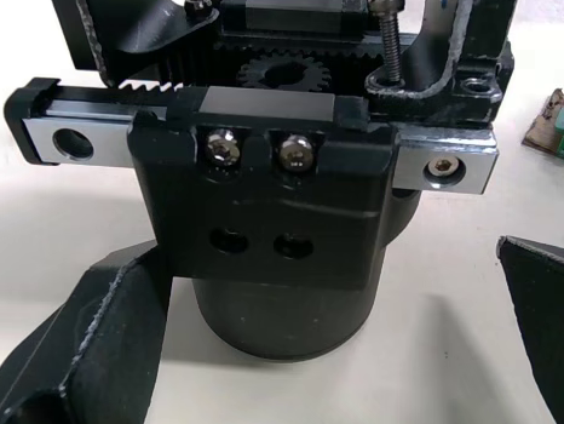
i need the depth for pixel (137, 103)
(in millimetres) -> 83
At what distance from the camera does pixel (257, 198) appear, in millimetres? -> 72
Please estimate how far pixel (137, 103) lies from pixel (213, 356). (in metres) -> 0.063
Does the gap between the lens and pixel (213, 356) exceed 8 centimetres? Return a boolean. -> true
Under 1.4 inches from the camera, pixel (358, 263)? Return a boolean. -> false
